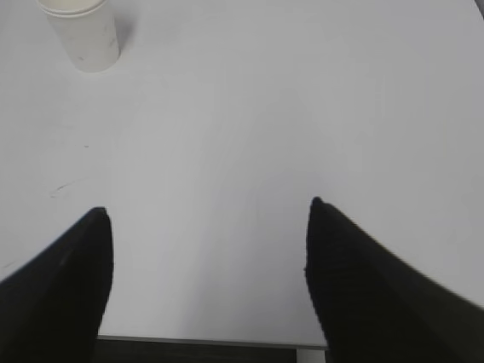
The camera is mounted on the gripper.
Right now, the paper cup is 13.0 inches from the gripper tips.
